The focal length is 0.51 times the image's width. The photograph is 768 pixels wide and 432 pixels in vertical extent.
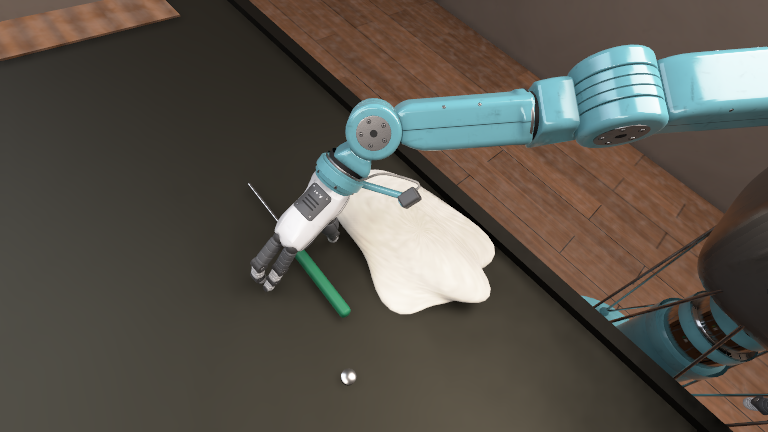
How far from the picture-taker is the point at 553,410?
1.799 ft

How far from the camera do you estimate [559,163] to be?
6.491ft

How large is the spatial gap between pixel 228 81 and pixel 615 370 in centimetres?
82.8

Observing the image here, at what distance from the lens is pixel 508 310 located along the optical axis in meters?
0.619

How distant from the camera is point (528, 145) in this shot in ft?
1.640

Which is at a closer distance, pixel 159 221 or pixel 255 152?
pixel 159 221

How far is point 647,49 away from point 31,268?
77.2 centimetres

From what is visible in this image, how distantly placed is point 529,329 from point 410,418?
231 mm

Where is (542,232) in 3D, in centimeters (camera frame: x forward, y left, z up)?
(170.7, -67.9, -7.1)

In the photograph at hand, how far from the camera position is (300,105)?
76.9cm

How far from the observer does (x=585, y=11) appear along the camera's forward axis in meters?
2.021

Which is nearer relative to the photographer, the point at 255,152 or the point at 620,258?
the point at 255,152

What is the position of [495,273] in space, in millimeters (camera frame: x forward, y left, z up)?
(651, -182, -94)

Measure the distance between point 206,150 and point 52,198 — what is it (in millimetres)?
217

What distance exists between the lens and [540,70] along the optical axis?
2339 mm

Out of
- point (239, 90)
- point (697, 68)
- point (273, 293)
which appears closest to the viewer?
point (697, 68)

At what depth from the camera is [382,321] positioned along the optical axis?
566 millimetres

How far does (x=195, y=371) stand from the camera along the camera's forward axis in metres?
0.482

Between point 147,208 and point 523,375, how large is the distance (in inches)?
23.44

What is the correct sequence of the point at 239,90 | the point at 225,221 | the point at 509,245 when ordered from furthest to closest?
1. the point at 239,90
2. the point at 509,245
3. the point at 225,221

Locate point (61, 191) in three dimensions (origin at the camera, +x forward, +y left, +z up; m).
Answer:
(0.571, 0.462, 0.035)

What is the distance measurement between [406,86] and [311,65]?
1319 millimetres

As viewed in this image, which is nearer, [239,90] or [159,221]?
[159,221]
